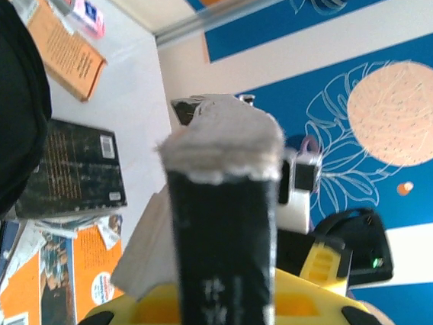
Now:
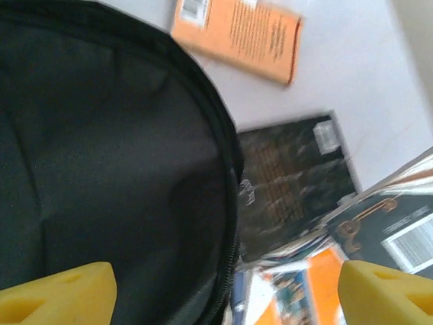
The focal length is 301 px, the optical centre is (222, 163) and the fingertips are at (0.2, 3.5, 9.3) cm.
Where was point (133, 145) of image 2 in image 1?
out of view
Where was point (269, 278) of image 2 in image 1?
[39, 235]
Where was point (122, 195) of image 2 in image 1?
out of view
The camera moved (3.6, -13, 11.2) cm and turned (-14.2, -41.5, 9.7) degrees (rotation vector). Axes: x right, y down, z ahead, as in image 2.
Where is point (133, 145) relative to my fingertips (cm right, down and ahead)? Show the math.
Same point in image 1: out of view, so can't triangulate
Depth by eye ≈ 23.0 cm
Right of the camera = (x − centre x) × depth ÷ focal length = (133 − 222) × 23.0 ÷ 301 = -6.8 cm
Down from the camera = (y − centre y) × depth ÷ focal length = (145 − 163) × 23.0 ÷ 301 = -1.4 cm
From the fingertips = (right, down, depth) − fingertips = (-6.8, -1.4, 23.0) − (0.2, 3.5, 9.3) = (-7.0, -4.9, 13.7) cm
Would closing now pinch that exact spot? no
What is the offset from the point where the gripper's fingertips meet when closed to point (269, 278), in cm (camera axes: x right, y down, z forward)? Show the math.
Same point in image 1: (39, 235)
Lens distortion: small
With the camera's turn undone = (39, 235) rotated by (14.2, 41.5, -9.7) degrees = (284, 160)
Parallax in y = 160 − 278 = -118 px
Pixels from centre = 160 − 163 = -3 px
Depth = (focal length × move down − pixels from centre × move ahead) ÷ parallax = (301 × (-13) − (-3) × 11.2) ÷ (-118) = (-3913 − (-33.6)) ÷ (-118) = -3879.4 ÷ (-118) = 32.9 cm
Right of the camera = (x − centre x) × depth ÷ focal length = (269 − 222) × 32.9 ÷ 301 = 5.1 cm
Down from the camera = (y − centre y) × depth ÷ focal length = (278 − 163) × 32.9 ÷ 301 = 12.6 cm
From the fingertips = (right, down, depth) − fingertips = (5.1, 12.6, 32.9) − (0.2, 3.5, 9.3) = (4.9, 9.1, 23.6) cm
Would closing now pinch that exact spot? no
